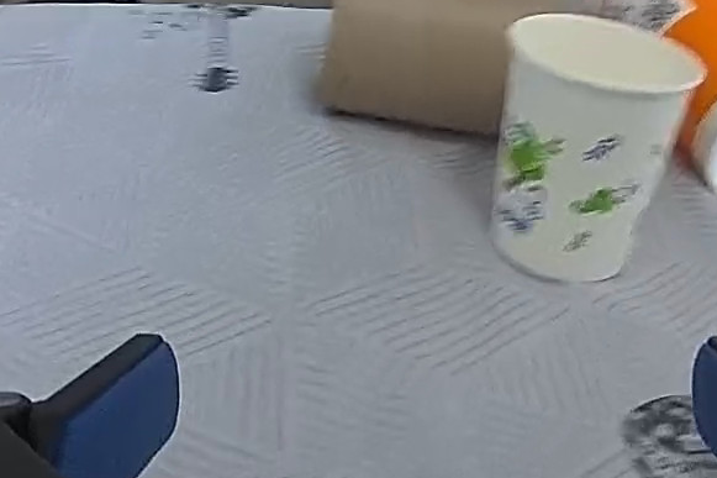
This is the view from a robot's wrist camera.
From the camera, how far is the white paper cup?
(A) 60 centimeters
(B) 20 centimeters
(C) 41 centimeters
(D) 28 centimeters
D
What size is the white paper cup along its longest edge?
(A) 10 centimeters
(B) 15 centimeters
A
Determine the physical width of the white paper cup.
6 centimeters
